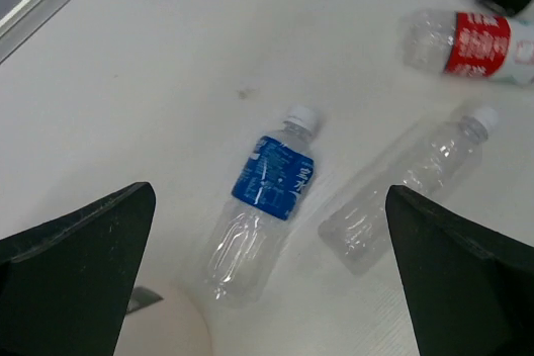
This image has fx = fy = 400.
Operator: Using the usual image convention with the origin at the top-left corner, which has a smaller row index: the blue-labelled bottle at (273,187) or the red-labelled bottle at (498,49)?
Robot: The red-labelled bottle.
Operator: Suppose a half-photo thumbnail must include the part of the translucent white bin at (163,346). Which half, left or right, should it show?
Robot: Left.
Operator: In top-left-origin pixel coordinates, would checking whether the y of the red-labelled bottle at (498,49) exceeds the y of the blue-labelled bottle at (273,187) return true?
Robot: No.
Operator: Suppose the red-labelled bottle at (498,49) leans over sideways onto the blue-labelled bottle at (273,187). Which side of the red-labelled bottle at (498,49) should be propped, right or left, camera's view?
Robot: Left.
Operator: If the blue-labelled bottle at (273,187) slides right in the image, does the sideways gap between it and the red-labelled bottle at (498,49) get smaller?
Robot: Yes.
